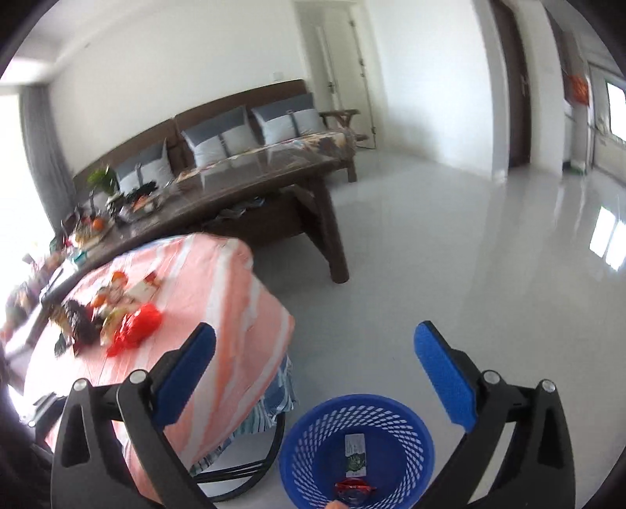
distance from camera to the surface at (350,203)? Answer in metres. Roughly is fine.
1.52

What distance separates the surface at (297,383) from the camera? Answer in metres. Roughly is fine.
0.61

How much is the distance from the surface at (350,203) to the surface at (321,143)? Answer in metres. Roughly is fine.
0.56

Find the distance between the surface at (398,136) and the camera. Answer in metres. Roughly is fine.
2.44

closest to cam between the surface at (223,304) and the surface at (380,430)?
surface at (223,304)

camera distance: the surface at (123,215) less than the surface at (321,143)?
Yes

